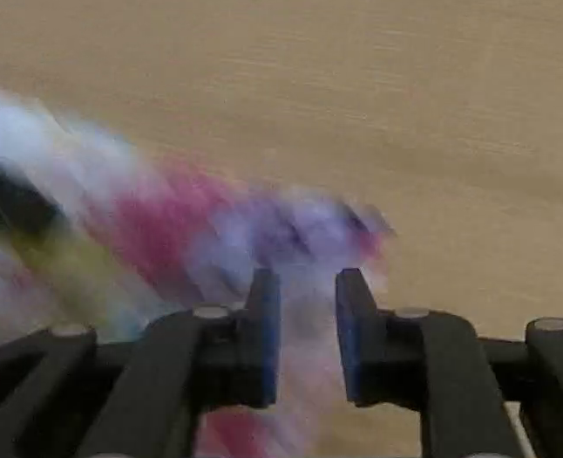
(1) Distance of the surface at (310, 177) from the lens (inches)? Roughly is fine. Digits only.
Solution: 10
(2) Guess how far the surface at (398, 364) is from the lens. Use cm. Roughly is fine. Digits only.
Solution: 10
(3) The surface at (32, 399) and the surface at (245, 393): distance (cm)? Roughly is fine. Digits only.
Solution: 3
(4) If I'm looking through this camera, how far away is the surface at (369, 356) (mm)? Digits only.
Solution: 100
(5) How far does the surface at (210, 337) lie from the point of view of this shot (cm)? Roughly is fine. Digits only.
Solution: 10
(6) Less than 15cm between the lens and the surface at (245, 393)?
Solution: Yes.
